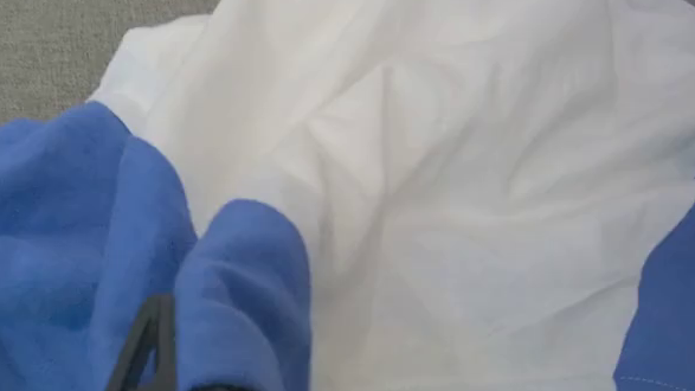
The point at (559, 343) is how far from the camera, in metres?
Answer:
0.202 metres
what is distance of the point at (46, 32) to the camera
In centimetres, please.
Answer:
20.9 centimetres
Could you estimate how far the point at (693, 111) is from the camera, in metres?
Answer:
0.270 metres
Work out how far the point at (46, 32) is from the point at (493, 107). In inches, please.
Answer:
6.4 inches
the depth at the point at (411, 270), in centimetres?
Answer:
18.7 centimetres
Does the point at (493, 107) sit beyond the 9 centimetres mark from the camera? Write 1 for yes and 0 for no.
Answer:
1
